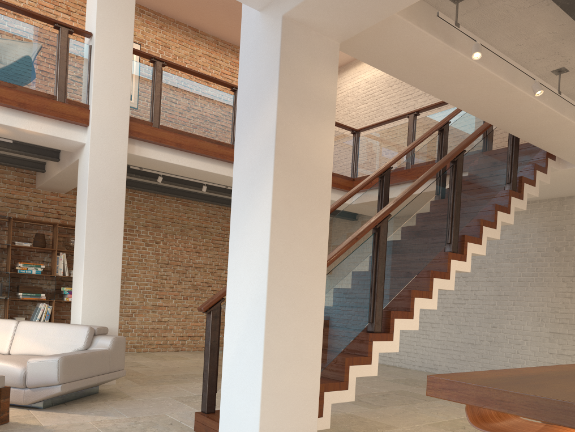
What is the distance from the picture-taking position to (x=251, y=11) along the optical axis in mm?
3311

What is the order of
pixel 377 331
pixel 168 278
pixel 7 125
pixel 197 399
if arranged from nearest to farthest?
pixel 377 331
pixel 197 399
pixel 7 125
pixel 168 278

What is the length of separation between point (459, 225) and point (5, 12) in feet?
25.6

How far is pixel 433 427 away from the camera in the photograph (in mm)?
4473

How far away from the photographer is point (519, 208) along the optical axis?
546cm

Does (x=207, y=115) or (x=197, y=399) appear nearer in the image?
(x=197, y=399)

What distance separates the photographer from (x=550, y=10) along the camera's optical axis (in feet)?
11.0

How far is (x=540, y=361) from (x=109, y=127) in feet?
22.0

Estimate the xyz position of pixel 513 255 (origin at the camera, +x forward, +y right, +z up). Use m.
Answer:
(7.72, 3.52, -0.62)

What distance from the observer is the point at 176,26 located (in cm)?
1031

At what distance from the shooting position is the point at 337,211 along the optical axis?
10262 mm

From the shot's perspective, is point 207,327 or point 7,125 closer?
point 207,327

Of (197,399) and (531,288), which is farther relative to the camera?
(531,288)

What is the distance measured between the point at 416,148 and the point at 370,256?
4.21 m

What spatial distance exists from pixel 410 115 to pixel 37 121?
5.17 metres

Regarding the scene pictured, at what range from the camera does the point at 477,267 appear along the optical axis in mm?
8162

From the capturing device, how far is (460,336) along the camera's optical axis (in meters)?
8.15

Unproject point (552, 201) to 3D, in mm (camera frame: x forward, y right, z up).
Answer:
(7419, 3898, 200)

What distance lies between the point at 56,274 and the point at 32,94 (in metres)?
3.36

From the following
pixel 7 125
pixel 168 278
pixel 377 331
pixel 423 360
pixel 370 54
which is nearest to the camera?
pixel 370 54

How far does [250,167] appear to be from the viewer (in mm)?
3081

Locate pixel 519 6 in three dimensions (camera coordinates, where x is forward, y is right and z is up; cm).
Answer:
(334, 144, 127)

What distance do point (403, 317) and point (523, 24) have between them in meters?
2.24
